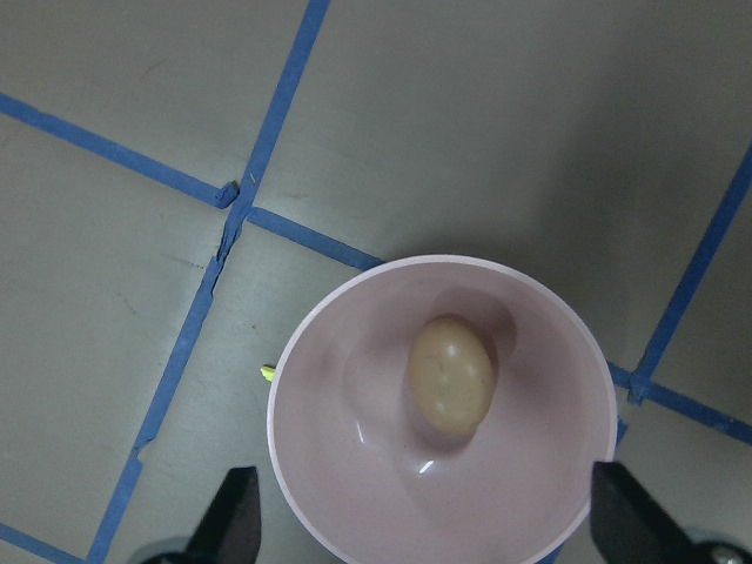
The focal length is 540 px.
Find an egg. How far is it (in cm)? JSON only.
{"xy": [450, 370], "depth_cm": 25.9}
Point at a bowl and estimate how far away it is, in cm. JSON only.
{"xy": [384, 492], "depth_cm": 28.2}
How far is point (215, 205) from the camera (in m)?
0.291
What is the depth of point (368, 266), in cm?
29.4
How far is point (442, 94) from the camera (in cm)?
28.0
